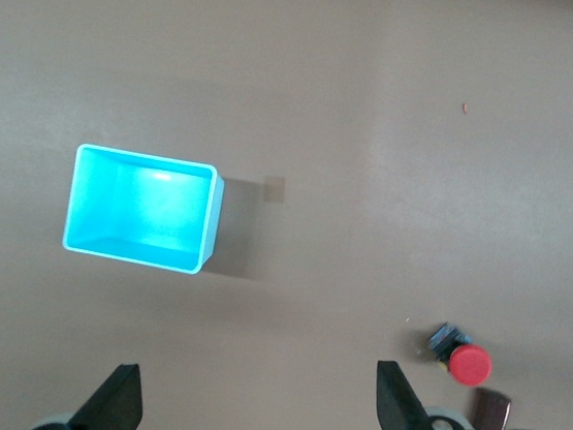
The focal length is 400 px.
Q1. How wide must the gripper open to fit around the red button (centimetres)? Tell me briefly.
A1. Just about 4.0 centimeters.

